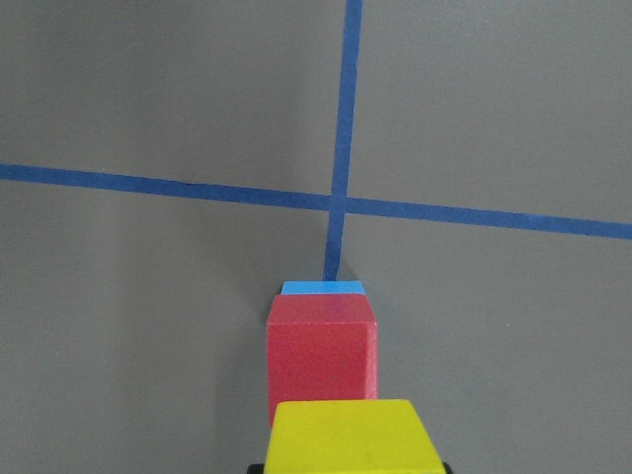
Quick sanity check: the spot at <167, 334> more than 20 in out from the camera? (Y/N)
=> N
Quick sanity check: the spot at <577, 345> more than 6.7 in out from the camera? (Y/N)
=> Y
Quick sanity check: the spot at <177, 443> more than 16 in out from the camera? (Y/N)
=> N
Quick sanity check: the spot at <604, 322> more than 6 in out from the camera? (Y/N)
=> Y
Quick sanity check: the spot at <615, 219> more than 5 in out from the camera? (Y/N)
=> Y
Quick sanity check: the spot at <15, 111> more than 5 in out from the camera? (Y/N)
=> Y
